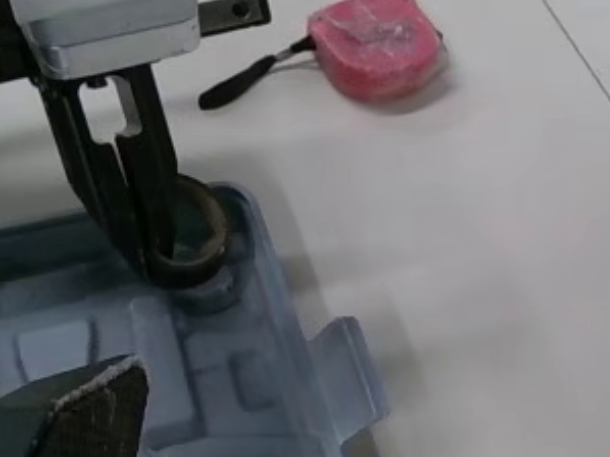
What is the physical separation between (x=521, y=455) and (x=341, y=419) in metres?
0.073

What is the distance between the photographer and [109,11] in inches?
7.73

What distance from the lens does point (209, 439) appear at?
0.898 ft

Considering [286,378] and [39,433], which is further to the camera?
[286,378]

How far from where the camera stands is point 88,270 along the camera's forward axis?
316 mm

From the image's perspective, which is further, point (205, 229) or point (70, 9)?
point (205, 229)

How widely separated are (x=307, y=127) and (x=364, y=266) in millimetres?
80

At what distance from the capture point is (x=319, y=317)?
1.039 feet

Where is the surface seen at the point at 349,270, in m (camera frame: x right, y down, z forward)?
(0.019, 0.017, 0.331)

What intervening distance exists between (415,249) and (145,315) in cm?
11.6

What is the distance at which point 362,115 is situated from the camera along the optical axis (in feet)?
1.262

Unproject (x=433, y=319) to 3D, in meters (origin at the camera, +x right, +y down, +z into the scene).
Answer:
(0.052, 0.036, 0.319)

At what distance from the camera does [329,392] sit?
0.892 feet

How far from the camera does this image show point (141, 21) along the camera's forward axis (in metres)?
0.202

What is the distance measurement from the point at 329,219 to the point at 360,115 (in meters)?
0.064

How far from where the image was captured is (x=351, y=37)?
1.273 feet

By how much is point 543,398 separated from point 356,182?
0.412 feet

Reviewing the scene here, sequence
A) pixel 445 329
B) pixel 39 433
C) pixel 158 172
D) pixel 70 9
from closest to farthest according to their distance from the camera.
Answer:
pixel 39 433, pixel 70 9, pixel 158 172, pixel 445 329

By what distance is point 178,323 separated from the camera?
300 mm

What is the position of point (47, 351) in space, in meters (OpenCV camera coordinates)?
(-0.093, 0.045, 0.292)

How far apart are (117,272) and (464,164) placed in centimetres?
16.3

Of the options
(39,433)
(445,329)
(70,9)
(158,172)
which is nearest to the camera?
(39,433)

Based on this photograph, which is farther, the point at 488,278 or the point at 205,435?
the point at 488,278
